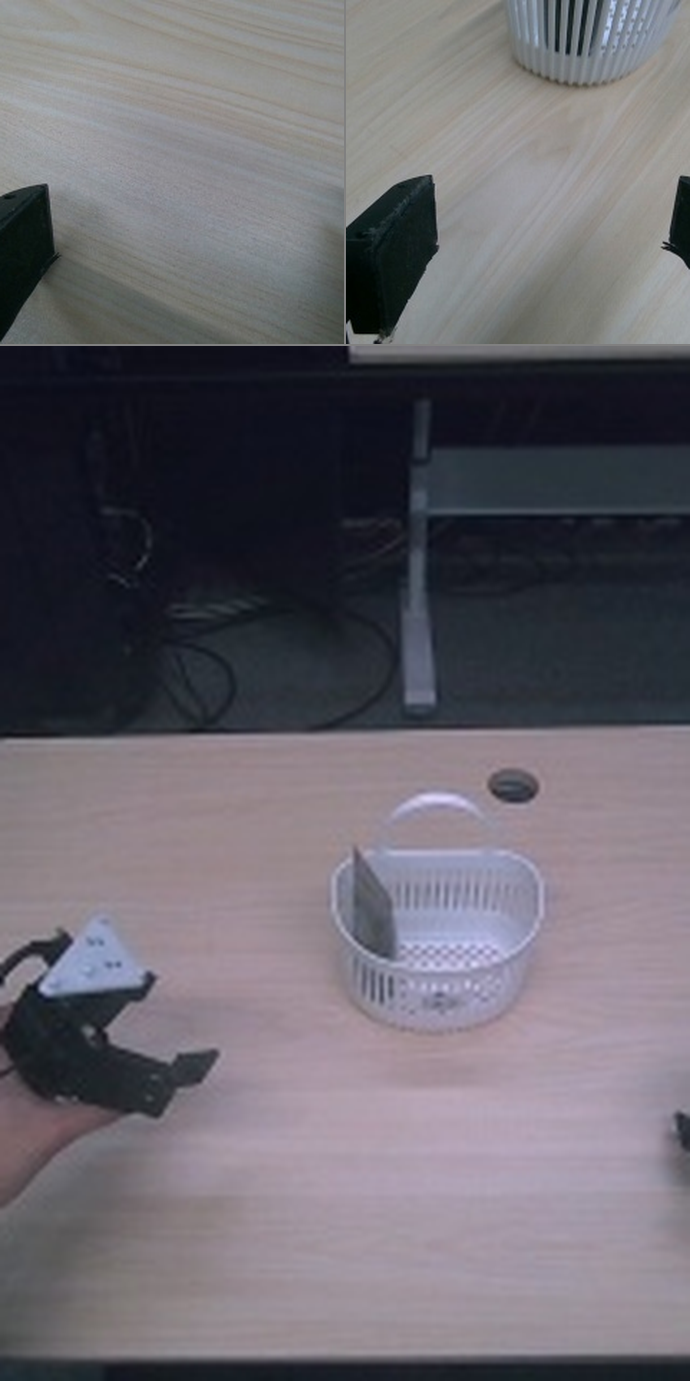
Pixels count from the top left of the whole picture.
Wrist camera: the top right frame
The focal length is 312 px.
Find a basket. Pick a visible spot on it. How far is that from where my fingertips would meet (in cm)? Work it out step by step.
Where the fingertips would meet: at (553, 192), depth ≈ 11.4 cm
Basket: at (589, 39), depth ≈ 20.1 cm
Forward = object depth - fingertip depth = 20.1 - 11.4 = 8.7 cm
Right of the fingertips ≈ 3.1 cm
Down from the fingertips ≈ -9.3 cm
Total distance = √(forward² + right² + down²) = √(8.7² + 3.1² + (-9.3)²) = 13.1 cm
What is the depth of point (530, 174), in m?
0.21
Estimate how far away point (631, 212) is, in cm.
19.1
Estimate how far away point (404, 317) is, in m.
0.17
